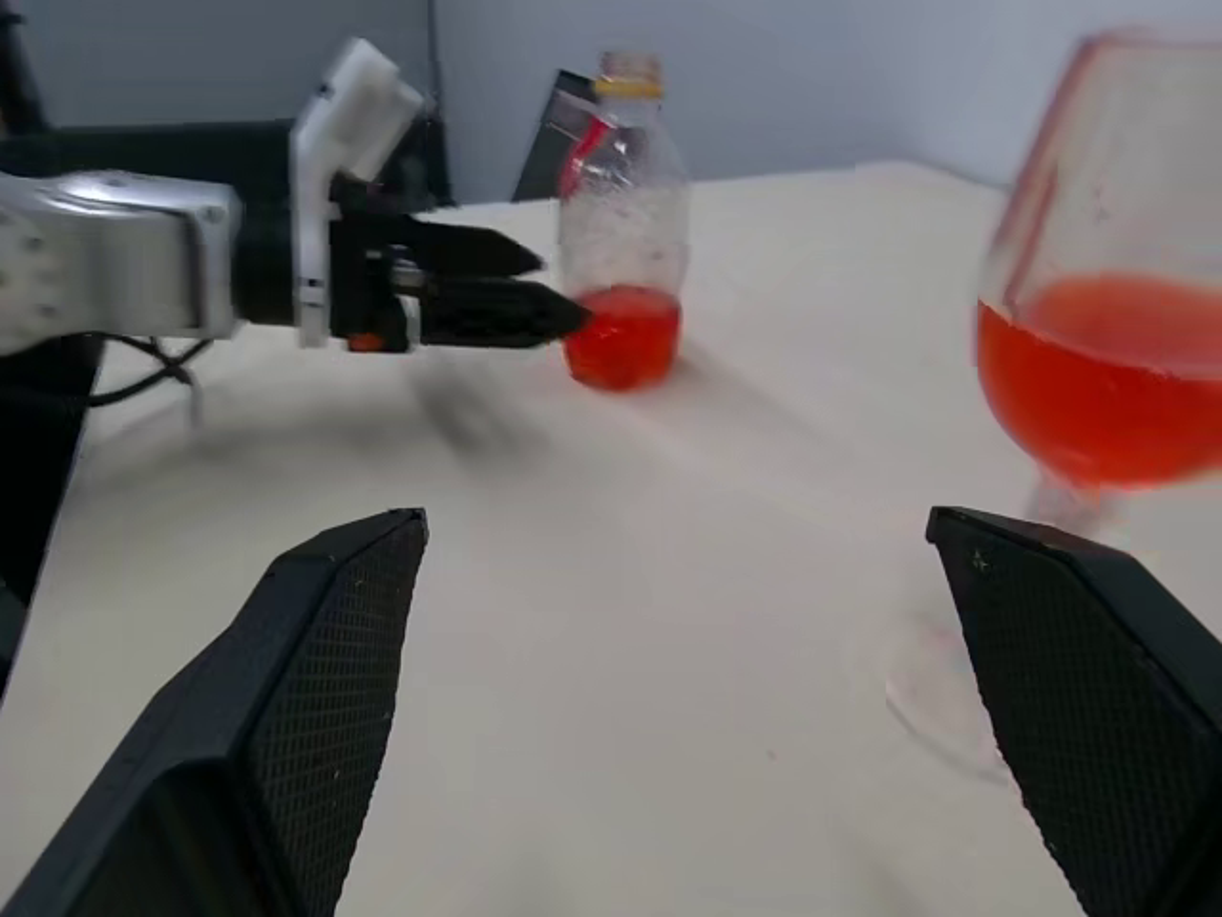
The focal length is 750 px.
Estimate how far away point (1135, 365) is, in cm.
14.9
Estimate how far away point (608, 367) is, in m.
0.40
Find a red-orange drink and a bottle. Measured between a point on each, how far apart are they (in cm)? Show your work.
Red-orange drink: at (625, 348), depth ≈ 39.8 cm
Bottle: at (625, 190), depth ≈ 36.6 cm
Gap in the image plane ≈ 7.3 cm
Depth gap = 39.8 − 36.6 = 3.2 cm
Total distance = √(gap in the image plane² + depth gap²) = √(7.3² + 3.2²) = 8.0 cm
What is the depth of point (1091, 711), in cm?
7.0
